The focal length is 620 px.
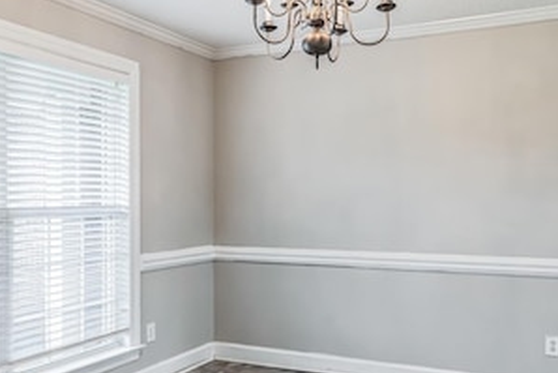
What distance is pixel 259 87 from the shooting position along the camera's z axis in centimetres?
470

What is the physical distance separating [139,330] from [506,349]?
2.35 metres

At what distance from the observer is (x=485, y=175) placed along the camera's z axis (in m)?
3.94

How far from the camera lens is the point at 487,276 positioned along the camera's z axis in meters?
3.92

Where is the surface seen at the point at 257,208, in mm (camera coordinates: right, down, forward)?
(-160, 175, 4696)

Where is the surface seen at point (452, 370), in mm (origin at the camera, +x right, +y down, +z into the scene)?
(1140, 1207, 3993)

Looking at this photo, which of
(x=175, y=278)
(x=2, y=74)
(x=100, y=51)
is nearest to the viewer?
(x=2, y=74)

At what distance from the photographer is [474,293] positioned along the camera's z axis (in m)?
3.96

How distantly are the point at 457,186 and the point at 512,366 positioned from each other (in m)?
1.19

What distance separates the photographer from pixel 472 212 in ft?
13.0

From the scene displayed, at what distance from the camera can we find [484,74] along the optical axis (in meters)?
3.96

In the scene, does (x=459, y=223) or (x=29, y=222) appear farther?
(x=459, y=223)

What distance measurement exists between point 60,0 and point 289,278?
7.91ft

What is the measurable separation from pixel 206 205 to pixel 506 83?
7.60ft

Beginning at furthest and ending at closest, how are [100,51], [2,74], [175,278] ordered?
[175,278], [100,51], [2,74]

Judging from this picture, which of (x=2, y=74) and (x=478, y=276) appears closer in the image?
(x=2, y=74)

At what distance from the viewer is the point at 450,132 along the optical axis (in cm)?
405

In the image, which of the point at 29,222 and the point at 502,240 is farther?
the point at 502,240

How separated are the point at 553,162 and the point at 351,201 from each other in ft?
4.40

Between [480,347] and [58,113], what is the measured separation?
2942 millimetres

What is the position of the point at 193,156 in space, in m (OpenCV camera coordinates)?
(-0.63, -0.22, 4.61)

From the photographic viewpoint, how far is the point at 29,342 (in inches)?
128

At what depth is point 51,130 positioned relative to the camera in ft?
11.2
